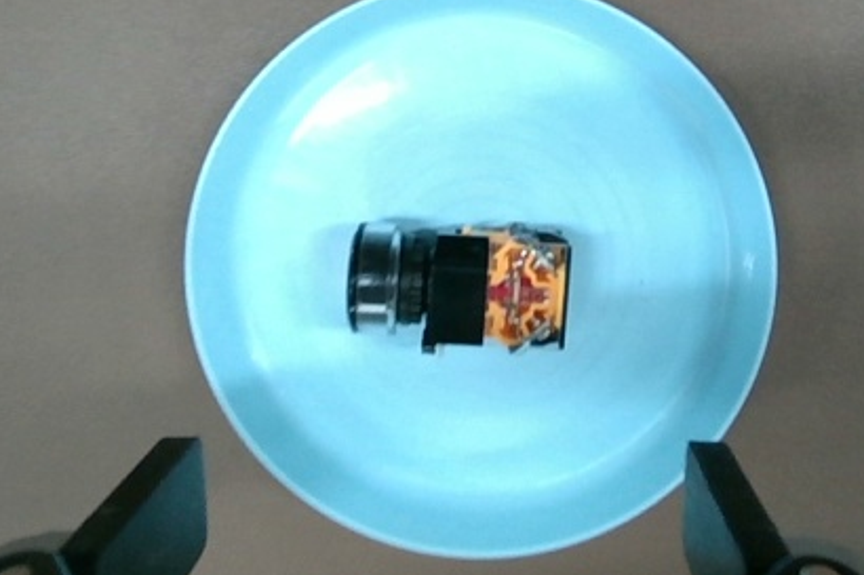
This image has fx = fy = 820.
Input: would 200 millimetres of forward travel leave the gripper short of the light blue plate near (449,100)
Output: nope
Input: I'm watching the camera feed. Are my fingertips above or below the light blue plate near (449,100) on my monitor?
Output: below
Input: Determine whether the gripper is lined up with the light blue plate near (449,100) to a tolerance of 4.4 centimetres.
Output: nope
